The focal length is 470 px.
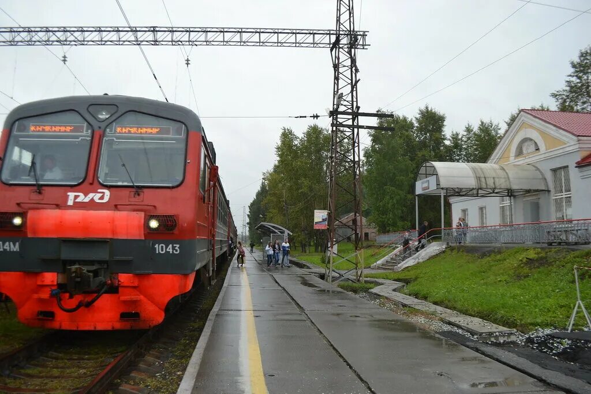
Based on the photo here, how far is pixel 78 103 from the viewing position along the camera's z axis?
7098 mm

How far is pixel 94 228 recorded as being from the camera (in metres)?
6.25

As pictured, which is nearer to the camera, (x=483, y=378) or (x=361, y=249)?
(x=483, y=378)

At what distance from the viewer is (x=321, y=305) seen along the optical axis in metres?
11.2

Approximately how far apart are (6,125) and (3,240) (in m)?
1.77

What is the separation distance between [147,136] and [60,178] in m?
1.34

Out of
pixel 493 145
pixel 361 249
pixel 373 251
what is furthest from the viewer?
pixel 493 145

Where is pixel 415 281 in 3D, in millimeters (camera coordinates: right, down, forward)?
(4150, 2930, 16438)

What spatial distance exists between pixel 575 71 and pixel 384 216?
77.0ft

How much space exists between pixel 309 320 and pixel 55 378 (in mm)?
4695

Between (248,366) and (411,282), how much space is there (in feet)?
37.9

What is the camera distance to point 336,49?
17297 millimetres

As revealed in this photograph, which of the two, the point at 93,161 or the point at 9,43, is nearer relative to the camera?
the point at 93,161

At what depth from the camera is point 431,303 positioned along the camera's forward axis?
1155 centimetres

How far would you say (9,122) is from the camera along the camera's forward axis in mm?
6980

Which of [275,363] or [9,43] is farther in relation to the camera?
[9,43]

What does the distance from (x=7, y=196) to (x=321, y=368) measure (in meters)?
4.84

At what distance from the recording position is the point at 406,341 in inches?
288

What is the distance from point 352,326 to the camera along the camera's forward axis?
8.47m

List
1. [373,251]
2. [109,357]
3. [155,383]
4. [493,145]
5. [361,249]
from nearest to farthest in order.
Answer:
[155,383] < [109,357] < [361,249] < [373,251] < [493,145]

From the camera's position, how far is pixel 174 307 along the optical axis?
980cm

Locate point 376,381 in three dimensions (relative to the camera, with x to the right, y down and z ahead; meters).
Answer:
(0.89, 2.04, 5.23)

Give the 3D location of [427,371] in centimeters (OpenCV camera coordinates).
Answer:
(158, 208, 565)
